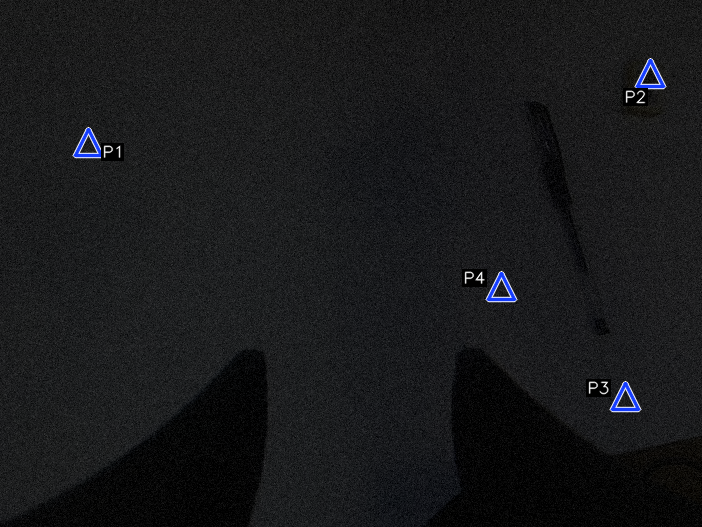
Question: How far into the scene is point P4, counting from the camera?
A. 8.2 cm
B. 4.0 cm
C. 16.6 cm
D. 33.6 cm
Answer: D.

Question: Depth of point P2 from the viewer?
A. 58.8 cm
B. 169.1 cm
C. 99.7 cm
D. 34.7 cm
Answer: D.

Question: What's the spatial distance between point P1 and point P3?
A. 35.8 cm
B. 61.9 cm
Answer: A.

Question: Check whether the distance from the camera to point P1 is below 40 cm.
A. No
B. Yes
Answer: B.

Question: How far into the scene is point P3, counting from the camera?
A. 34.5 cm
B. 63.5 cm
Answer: A.

